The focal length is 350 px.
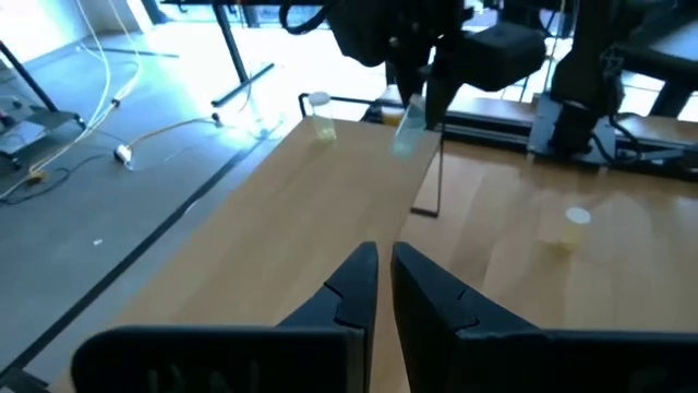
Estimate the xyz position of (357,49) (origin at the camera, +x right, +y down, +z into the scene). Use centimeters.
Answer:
(0.4, -11.2, 26.4)

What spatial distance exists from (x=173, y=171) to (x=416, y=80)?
200.2 centimetres

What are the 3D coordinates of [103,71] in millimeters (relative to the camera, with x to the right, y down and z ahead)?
(-2229, -1146, 3129)

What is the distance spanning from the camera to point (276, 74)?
9.175ft

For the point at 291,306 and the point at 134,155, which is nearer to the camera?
the point at 291,306

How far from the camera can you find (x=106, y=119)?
8.374 feet

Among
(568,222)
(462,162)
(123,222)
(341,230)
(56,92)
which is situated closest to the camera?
(341,230)

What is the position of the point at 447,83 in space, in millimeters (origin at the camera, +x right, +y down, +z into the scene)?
(82, -98, 300)

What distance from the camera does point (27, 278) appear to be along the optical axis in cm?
156.5

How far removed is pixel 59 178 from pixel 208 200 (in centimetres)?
106.8

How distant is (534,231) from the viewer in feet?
1.62

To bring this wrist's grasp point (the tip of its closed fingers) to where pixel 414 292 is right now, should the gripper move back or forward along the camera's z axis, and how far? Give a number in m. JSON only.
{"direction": "back", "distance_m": 0.030}

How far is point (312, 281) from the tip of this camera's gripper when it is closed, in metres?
0.21

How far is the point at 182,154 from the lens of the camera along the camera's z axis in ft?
7.02

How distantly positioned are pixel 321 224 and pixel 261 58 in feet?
9.72

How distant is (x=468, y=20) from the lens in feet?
0.92

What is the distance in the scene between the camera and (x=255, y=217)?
0.37 meters

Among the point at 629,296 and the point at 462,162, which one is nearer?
the point at 629,296

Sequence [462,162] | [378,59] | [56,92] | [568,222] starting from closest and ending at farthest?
[378,59]
[568,222]
[462,162]
[56,92]

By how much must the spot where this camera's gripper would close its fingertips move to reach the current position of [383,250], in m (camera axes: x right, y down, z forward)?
(0.019, 0.027, 0.211)

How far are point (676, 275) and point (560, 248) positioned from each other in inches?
4.94

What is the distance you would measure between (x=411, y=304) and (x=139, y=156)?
2488mm

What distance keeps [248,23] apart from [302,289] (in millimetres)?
3600

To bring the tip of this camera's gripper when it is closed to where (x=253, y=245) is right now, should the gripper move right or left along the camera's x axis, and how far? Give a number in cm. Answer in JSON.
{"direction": "left", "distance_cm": 10.5}

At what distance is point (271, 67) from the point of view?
2.83m

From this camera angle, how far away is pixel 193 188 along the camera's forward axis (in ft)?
6.23

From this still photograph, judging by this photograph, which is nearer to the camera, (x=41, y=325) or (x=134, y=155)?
(x=41, y=325)
